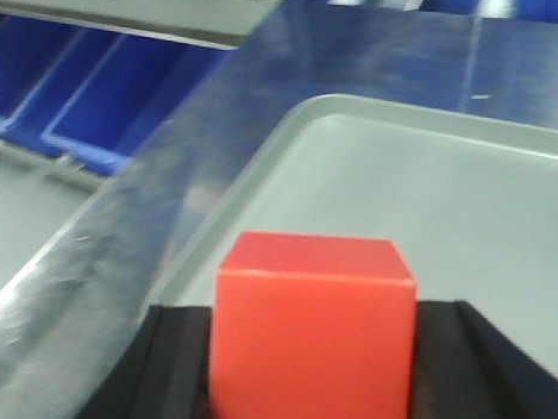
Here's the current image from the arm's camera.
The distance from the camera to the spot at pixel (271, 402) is 100 mm.
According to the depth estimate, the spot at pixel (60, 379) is 356 mm from the camera.
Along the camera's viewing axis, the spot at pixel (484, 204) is 347 mm out.
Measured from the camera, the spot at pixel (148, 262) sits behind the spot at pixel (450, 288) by 79 mm.
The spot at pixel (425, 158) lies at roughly 384 mm from the camera.
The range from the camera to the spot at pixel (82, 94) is 1265 mm.
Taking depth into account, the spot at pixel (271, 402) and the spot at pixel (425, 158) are 307 mm apart.
